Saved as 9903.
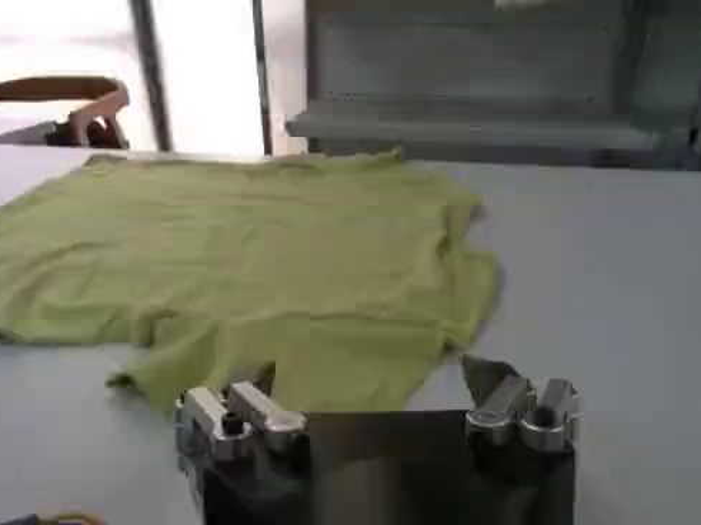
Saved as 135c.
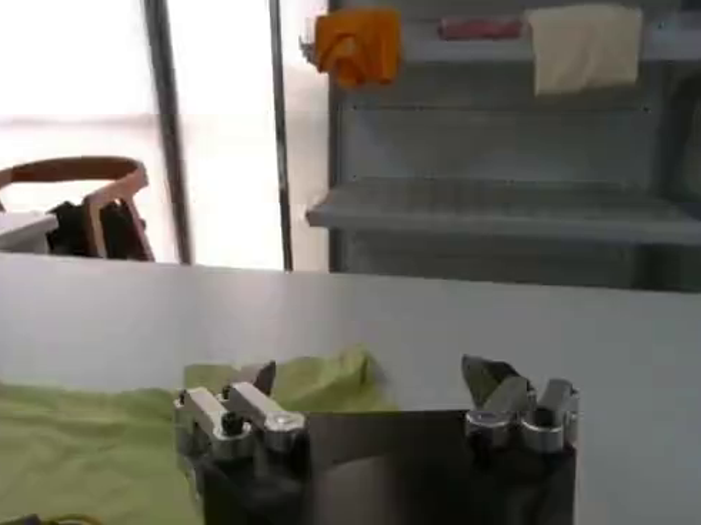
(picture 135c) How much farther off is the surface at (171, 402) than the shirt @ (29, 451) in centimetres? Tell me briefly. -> Just about 4.5 cm.
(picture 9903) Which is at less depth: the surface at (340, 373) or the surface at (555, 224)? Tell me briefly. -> Closer: the surface at (340, 373)
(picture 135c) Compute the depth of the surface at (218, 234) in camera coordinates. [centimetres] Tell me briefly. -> Roughly 190.6 cm.
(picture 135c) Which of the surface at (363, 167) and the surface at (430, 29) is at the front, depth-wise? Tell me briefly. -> Pretty sure it's the surface at (430, 29).
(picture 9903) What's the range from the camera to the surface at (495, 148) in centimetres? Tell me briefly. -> Looks like 147.7 cm.
